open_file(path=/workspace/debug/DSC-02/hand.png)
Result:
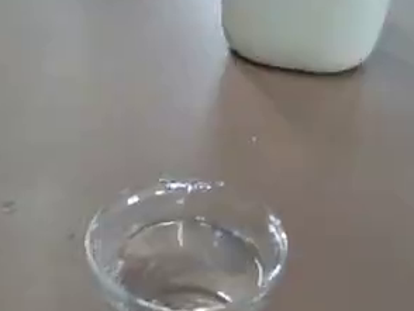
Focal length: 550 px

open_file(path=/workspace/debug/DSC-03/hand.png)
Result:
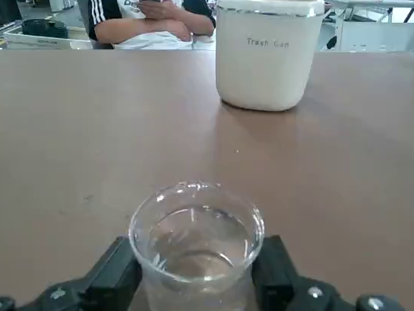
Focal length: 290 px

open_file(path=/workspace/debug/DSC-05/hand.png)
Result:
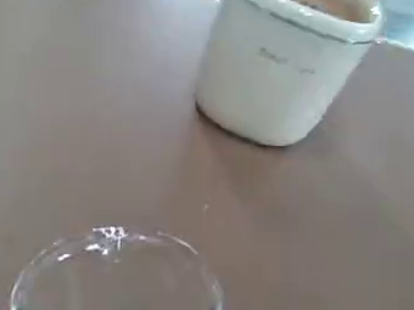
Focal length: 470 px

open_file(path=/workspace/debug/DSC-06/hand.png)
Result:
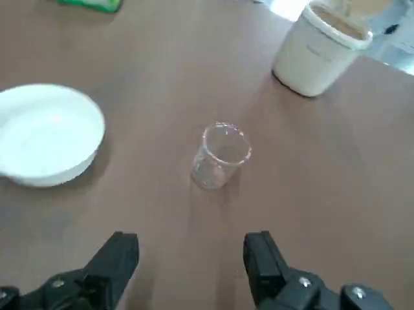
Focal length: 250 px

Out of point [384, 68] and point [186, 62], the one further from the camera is point [384, 68].
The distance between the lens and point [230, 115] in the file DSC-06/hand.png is 41.4 cm.
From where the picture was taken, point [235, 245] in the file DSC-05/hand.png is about 35.1 cm away.
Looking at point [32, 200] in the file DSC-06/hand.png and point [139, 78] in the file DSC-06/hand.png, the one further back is point [139, 78] in the file DSC-06/hand.png.
